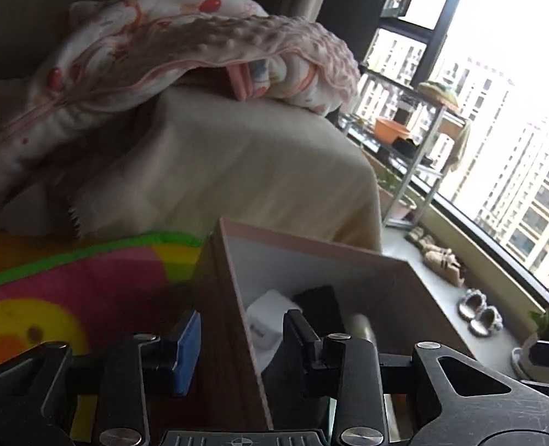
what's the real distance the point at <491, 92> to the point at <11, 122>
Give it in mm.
2584 mm

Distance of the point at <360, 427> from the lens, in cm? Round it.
6 cm

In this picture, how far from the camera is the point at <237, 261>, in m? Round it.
0.33 m

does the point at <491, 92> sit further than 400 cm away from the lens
Nope

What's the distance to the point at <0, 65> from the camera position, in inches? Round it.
26 in

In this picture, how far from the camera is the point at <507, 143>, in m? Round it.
2.17 m

